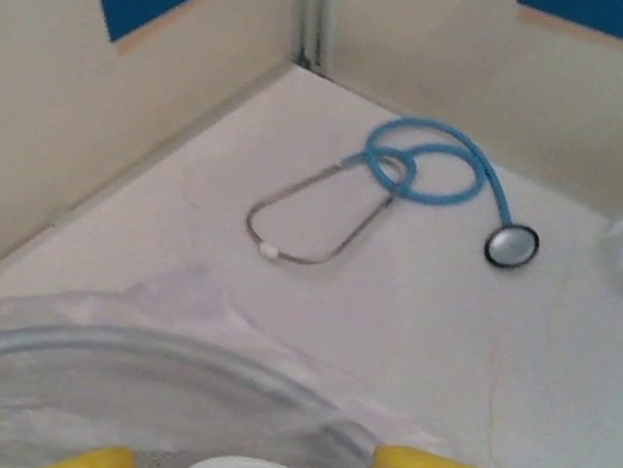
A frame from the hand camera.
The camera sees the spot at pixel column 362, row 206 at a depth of 60.2 cm.
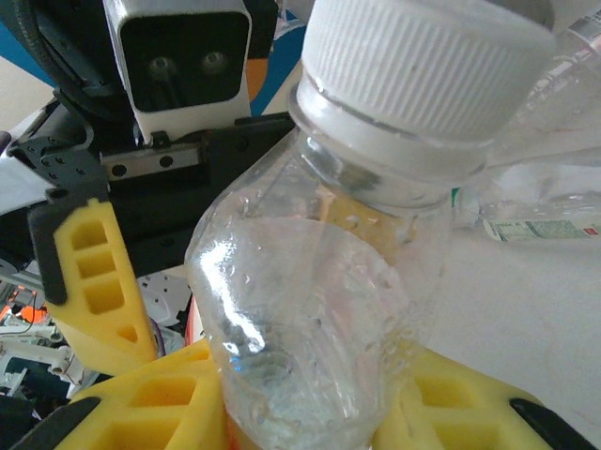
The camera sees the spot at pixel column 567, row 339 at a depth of 27.8 cm.
